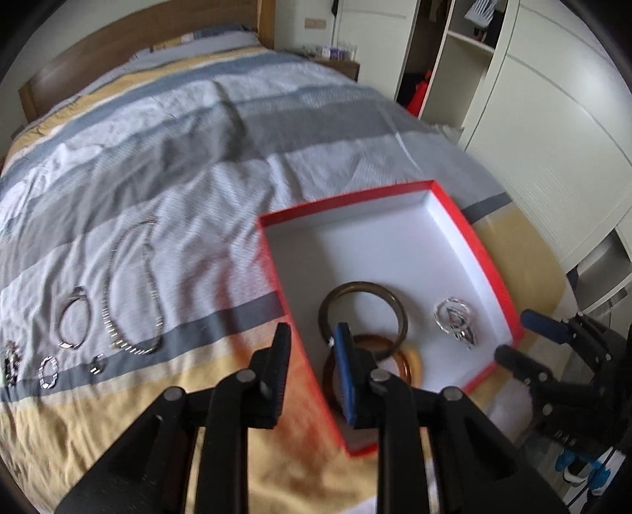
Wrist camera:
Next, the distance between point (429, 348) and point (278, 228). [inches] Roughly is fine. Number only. 7
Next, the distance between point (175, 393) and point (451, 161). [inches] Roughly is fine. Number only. 18
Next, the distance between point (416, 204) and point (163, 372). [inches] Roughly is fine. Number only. 13
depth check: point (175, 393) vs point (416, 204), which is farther point (416, 204)
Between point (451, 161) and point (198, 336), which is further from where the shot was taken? point (451, 161)
